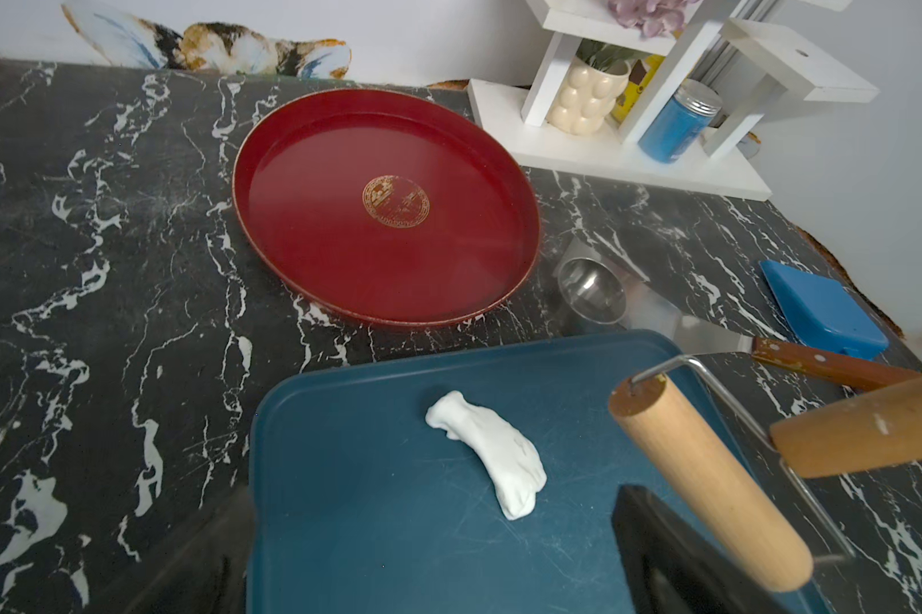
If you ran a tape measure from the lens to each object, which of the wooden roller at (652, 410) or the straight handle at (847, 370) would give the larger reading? the straight handle
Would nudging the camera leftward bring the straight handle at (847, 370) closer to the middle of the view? no
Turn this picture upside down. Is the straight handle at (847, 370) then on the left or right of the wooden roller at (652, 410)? left
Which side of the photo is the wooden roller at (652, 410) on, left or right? right
